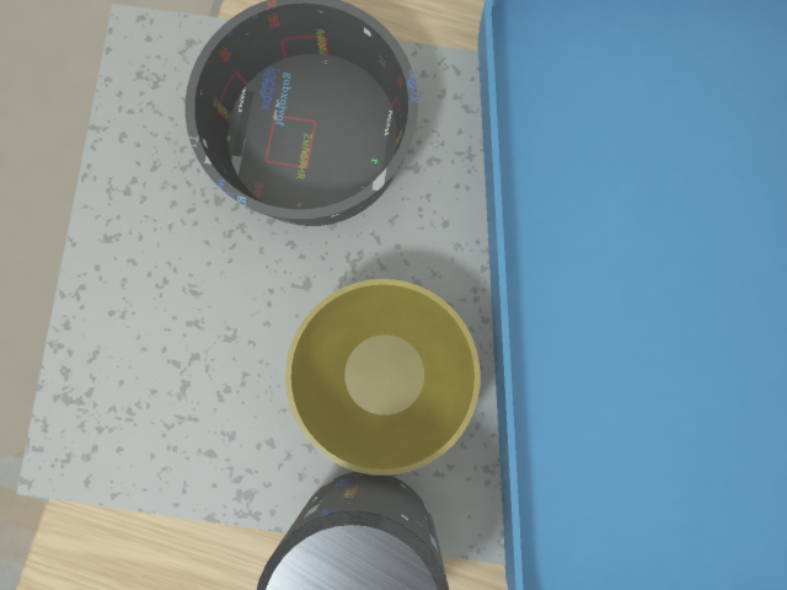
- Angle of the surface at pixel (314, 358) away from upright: 29 deg
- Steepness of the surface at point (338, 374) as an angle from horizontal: 42 deg
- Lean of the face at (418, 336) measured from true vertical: 44 deg
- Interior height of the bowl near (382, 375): 1.8 inches
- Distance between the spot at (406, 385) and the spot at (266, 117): 6.6 inches
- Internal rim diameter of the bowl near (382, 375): 3.4 inches
